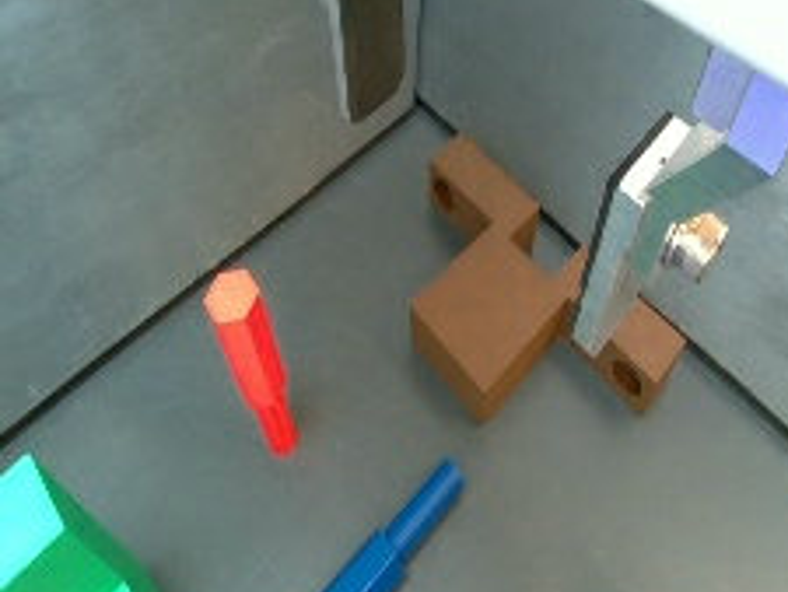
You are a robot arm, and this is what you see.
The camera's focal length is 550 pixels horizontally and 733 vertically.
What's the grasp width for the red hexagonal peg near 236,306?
20 millimeters.
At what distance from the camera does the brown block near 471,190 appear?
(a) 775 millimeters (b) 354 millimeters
(b) 354 millimeters
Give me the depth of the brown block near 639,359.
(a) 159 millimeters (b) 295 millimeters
(b) 295 millimeters
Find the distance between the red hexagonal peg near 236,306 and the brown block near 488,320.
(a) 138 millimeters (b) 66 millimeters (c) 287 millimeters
(a) 138 millimeters
